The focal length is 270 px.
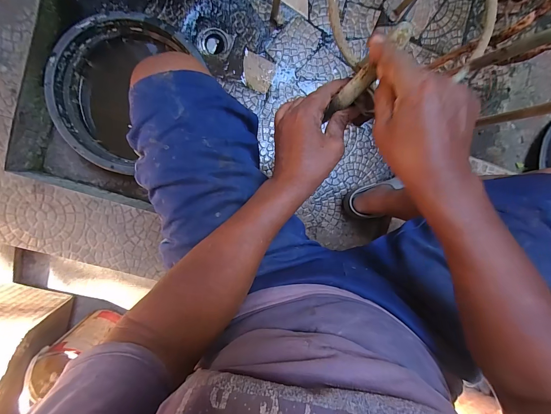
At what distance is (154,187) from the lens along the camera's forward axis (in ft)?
1.120

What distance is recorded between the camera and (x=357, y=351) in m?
0.260

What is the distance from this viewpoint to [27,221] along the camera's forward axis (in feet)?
2.121

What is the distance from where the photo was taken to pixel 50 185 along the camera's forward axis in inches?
25.01

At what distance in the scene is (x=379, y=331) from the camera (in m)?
0.288

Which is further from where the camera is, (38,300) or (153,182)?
(38,300)

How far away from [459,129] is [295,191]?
167 mm

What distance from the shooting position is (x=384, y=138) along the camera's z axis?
271 millimetres

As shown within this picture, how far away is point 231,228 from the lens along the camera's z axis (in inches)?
12.51

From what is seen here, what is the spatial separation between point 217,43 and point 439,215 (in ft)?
2.712

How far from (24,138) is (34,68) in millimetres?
165

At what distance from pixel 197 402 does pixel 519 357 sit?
10.25 inches

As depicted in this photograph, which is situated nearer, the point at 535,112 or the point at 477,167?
the point at 535,112

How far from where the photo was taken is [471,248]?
246 mm

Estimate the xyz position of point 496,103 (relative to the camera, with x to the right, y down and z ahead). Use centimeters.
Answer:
(71.5, -33.4, 89.4)

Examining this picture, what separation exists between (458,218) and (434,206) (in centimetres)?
2.1

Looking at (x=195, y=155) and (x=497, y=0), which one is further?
(x=497, y=0)

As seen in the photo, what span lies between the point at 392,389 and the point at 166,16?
0.959 metres

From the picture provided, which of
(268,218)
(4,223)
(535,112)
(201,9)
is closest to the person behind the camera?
(268,218)

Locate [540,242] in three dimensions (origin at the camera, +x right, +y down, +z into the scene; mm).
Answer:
(353, 47, 369)

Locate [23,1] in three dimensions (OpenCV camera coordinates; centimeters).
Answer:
(-55.4, -45.0, 59.6)

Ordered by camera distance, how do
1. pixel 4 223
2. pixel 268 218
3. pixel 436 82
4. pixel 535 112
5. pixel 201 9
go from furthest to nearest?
pixel 201 9 → pixel 4 223 → pixel 535 112 → pixel 268 218 → pixel 436 82

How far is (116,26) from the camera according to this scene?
640mm
